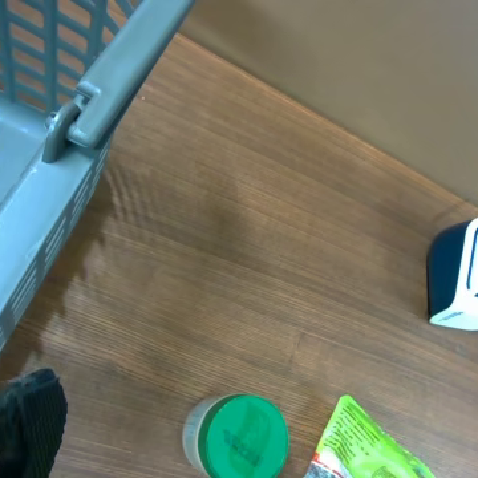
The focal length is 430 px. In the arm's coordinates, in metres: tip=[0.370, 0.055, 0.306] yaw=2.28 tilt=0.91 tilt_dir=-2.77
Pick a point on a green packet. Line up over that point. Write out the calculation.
Green packet: pixel (357, 452)
Where the gripper would land: (133, 406)
Offset right in the image ~ 0.210 m
Offset up in the image ~ -0.038 m
Image right, in the arm's axes = (cos(yaw), sin(yaw)) = (cos(2.28), sin(2.28)) = (-0.651, 0.759)
Image up, in the arm's axes = (-sin(yaw), cos(yaw)) = (-0.759, -0.651)
Move = offset right * image right + offset up * image up = 0.210 * (-0.651, 0.759) + (-0.038) * (-0.759, -0.651) = (-0.108, 0.184) m
Goal = tip + move = (0.370, 0.055) + (-0.108, 0.184) = (0.262, 0.239) m
Distance to move = sqrt((-0.108)**2 + 0.184**2) = 0.213 m
Lined up already (within 0.02 m)? 0.213 >= 0.02, so no
